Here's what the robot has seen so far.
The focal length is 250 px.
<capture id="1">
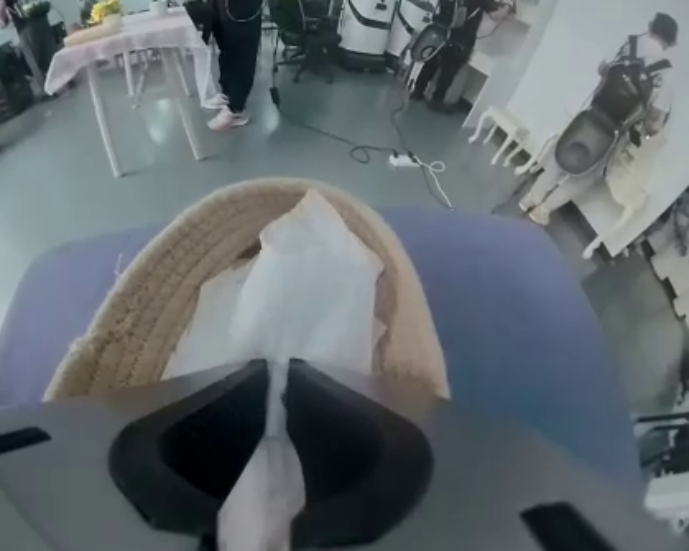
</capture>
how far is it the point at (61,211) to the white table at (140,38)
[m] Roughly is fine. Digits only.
1.0
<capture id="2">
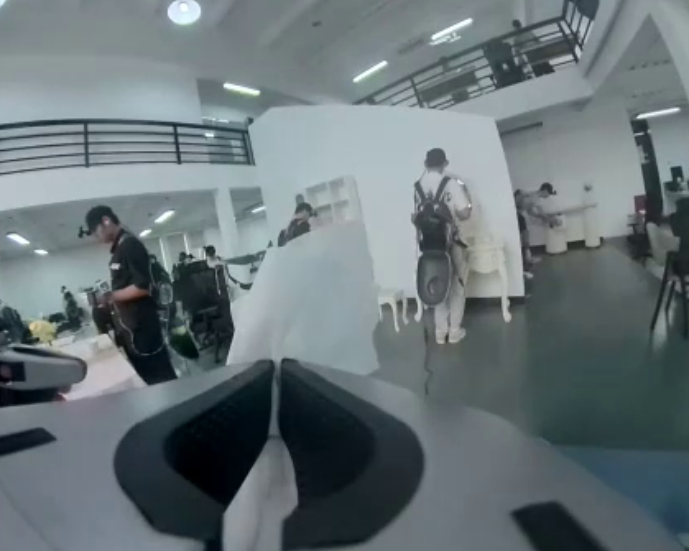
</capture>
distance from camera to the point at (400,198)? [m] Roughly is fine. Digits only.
3.1
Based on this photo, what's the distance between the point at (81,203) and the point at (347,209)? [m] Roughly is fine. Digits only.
3.7
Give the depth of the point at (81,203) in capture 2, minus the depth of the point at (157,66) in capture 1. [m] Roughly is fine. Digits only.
0.6
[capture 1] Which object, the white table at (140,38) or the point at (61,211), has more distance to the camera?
point at (61,211)
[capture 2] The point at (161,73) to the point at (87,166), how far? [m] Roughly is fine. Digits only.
2.3
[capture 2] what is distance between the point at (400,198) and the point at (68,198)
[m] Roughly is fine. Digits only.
4.3
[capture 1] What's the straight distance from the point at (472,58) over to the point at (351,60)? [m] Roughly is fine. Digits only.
1.4
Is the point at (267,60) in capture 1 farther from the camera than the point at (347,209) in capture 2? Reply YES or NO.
NO
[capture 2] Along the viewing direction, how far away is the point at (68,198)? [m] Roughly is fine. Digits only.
1.7
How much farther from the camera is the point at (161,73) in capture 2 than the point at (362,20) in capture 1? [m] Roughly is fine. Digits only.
0.7
